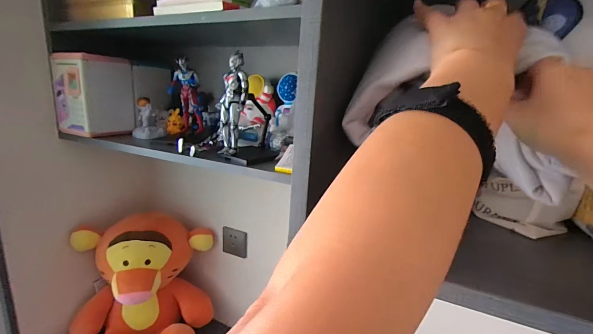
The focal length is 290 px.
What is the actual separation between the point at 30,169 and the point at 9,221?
12.1 centimetres

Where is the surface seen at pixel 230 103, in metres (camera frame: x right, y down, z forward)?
(-0.119, -0.114, 0.528)

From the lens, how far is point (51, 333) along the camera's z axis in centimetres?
81.2

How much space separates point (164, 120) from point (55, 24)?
292mm

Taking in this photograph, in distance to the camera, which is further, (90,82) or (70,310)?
(70,310)

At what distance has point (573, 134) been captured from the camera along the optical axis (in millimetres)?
190

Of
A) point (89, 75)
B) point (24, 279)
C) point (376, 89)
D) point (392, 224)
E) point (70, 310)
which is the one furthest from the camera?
point (70, 310)

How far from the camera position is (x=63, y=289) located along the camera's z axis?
2.721ft

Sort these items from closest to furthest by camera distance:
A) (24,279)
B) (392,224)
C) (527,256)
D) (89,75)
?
(392,224) < (527,256) < (89,75) < (24,279)

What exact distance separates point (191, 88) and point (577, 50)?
63.7 centimetres

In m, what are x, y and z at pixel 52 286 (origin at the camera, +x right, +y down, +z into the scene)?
(-0.658, 0.321, 0.791)

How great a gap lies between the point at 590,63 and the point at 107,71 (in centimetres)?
78.2

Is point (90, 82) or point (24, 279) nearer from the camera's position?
point (90, 82)

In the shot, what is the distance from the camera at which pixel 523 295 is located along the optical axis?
1.106 ft

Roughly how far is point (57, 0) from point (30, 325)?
0.797 m

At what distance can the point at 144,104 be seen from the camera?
717mm

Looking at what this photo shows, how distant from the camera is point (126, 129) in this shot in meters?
0.711

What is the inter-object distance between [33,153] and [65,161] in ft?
0.328

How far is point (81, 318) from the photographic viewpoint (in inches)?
28.59

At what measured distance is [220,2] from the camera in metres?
0.459

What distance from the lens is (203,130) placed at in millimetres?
757

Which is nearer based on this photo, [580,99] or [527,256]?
[580,99]

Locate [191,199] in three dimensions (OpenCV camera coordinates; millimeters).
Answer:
(-446, 136, 1249)
